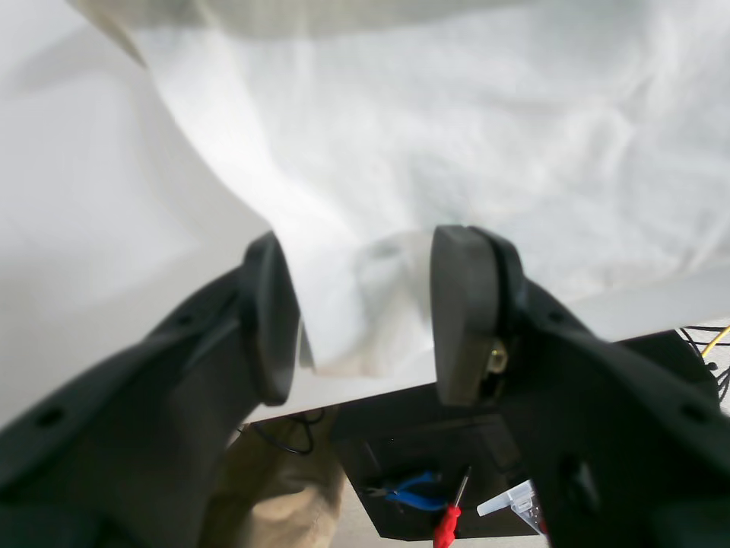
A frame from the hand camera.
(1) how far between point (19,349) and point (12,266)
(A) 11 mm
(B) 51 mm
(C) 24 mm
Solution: (B) 51 mm
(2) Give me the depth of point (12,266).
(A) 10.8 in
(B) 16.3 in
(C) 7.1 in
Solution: (C) 7.1 in
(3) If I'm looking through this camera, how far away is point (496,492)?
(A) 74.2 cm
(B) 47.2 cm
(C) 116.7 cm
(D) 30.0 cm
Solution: (B) 47.2 cm
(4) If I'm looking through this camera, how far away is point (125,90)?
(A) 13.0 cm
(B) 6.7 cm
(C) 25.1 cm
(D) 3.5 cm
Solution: (A) 13.0 cm
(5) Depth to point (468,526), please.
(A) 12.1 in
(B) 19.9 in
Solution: (B) 19.9 in
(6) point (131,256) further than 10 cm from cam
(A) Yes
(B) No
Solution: (A) Yes
